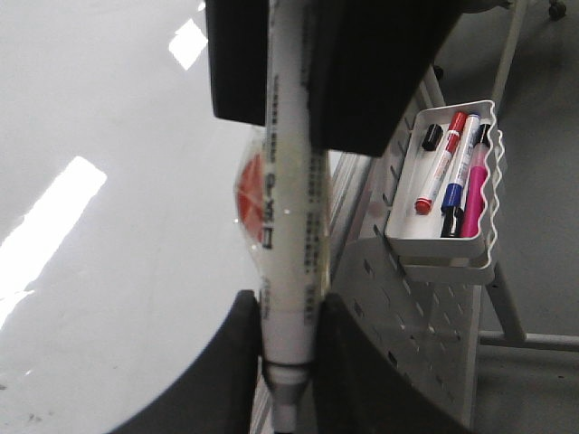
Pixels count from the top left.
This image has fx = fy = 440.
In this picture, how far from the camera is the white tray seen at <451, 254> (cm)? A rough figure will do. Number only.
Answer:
41
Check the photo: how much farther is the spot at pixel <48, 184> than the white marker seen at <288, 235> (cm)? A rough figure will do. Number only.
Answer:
13
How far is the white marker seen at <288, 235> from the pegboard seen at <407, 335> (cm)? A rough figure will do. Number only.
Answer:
39
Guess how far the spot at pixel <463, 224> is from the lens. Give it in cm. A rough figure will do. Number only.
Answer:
41
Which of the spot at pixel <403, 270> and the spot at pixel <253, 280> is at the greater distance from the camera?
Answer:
spot at pixel <403, 270>
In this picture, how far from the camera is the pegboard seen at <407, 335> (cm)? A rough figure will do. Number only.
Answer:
45
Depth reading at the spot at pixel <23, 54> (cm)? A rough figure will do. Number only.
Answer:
27
